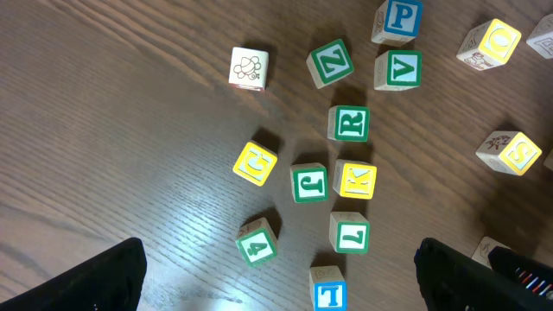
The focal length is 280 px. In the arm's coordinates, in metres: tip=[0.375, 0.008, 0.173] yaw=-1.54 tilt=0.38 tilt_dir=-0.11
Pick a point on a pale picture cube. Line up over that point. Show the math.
Pale picture cube: at (251, 60)
Spot straight below the gripper: (267, 180)
Error right in the image ≈ -0.014 m
Error up in the image ≈ 0.102 m
Image right, in the arm's axes = (cos(yaw), sin(yaw)) = (cos(-1.54), sin(-1.54)) = (0.031, -1.000)
Image up, in the arm's axes = (-sin(yaw), cos(yaw)) = (1.000, 0.031)
Move = error right × image right + error up × image up = -0.014 × (0.031, -1.000) + 0.102 × (1.000, 0.031) = (0.102, 0.017) m
Goal = tip + move = (0.375, 0.008) + (0.102, 0.017) = (0.477, 0.025) m
Length of the move = √(0.102² + 0.017²) = 0.103 m
Lined up to begin with (within 0.02 m)? 0.103 ≥ 0.02, so no
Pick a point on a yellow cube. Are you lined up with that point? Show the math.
Yellow cube: at (256, 162)
Spot straight below the gripper: (267, 180)
Error right in the image ≈ -0.010 m
Error up in the image ≈ 0.015 m
Image right, in the arm's axes = (cos(yaw), sin(yaw)) = (cos(-1.54), sin(-1.54)) = (0.031, -1.000)
Image up, in the arm's axes = (-sin(yaw), cos(yaw)) = (1.000, 0.031)
Move = error right × image right + error up × image up = -0.010 × (0.031, -1.000) + 0.015 × (1.000, 0.031) = (0.015, 0.010) m
Goal = tip + move = (0.375, 0.008) + (0.015, 0.010) = (0.390, 0.018) m
Length of the move = √(0.015² + 0.010²) = 0.018 m
Lined up (within 0.02 m)? 0.018 < 0.02, so yes
